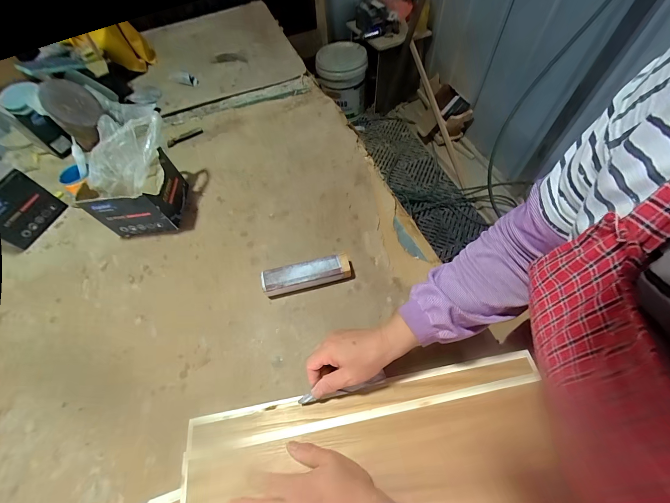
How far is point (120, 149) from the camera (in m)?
0.48
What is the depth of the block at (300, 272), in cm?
50.8
